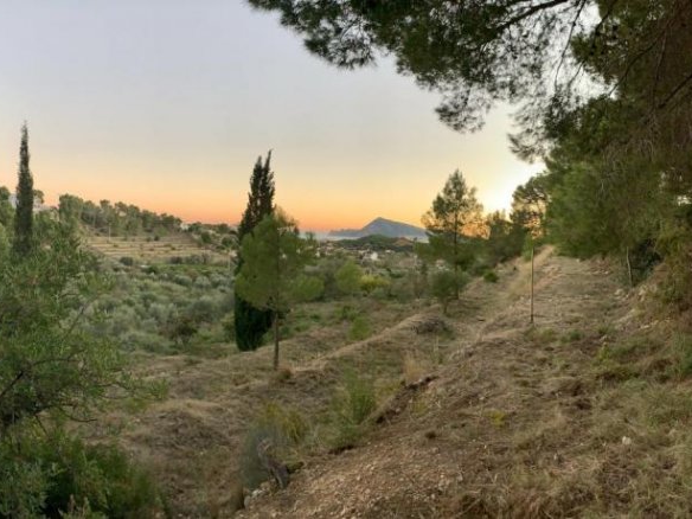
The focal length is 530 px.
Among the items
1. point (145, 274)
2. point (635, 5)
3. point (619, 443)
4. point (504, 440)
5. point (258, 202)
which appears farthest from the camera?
point (145, 274)

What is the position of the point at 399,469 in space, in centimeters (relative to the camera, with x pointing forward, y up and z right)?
(532, -210, 54)

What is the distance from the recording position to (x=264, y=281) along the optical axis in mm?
14857

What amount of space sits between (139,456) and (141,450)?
0.92 feet

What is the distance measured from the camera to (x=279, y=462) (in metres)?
6.69

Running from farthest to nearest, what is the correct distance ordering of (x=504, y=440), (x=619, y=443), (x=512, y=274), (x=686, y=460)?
1. (x=512, y=274)
2. (x=504, y=440)
3. (x=619, y=443)
4. (x=686, y=460)

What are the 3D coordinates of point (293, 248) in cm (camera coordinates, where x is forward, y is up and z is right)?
(1502, 31, -149)

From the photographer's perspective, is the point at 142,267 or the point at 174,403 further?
the point at 142,267

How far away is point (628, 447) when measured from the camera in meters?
4.46

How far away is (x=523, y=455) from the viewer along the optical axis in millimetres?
4870

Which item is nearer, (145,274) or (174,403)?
(174,403)

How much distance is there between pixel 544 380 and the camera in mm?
7227

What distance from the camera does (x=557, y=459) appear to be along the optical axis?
467cm

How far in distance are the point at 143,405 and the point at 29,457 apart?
134 cm

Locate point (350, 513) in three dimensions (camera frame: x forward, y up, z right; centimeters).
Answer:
(482, -230, 4)

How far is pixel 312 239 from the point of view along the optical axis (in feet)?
51.3

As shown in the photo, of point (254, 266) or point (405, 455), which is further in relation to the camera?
point (254, 266)

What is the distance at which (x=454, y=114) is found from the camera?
7152 millimetres

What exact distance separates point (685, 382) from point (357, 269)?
914 inches

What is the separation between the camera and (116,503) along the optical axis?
6639mm

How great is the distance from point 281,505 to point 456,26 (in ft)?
18.7

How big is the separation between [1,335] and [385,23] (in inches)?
199

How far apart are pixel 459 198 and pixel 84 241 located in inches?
870
